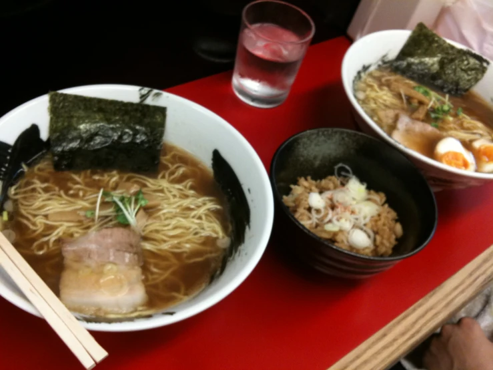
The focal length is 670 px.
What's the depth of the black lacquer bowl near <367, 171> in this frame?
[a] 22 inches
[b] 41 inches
[a]

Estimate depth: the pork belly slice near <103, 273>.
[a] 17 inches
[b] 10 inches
[a]

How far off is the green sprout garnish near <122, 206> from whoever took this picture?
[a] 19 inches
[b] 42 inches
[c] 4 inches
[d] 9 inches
[a]

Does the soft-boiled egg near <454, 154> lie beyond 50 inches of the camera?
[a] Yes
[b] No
[b]

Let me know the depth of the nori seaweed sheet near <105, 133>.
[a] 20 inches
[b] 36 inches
[a]

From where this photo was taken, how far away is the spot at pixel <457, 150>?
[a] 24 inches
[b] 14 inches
[a]

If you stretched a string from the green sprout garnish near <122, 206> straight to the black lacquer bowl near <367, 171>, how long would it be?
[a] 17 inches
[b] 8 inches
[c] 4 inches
[b]

